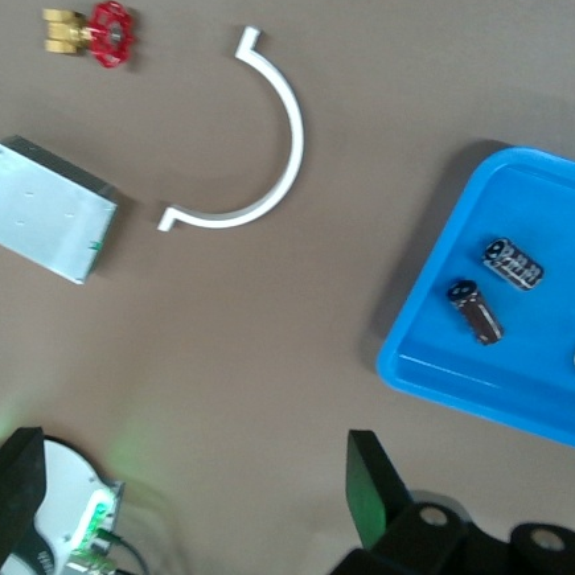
Treated as a south-up map, would the dark brown cylindrical capacitor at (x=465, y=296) lie to the north of the red-handled brass valve?
Answer: Yes
To centre the red-handled brass valve by trimming the frame, which side should I trim, right or left?
Answer: Right
If you crop this photo a little at a time from the bottom edge, which of the dark brown cylindrical capacitor or the red-handled brass valve gets cut off first?
Answer: The dark brown cylindrical capacitor
Is the dark brown cylindrical capacitor neither right of the centre nor in the exact middle of the photo?
Answer: No
Placing a thin print of this photo face down on a lightbox and looking down through the paper, which side would the red-handled brass valve appear on: right or left?
Answer: Right
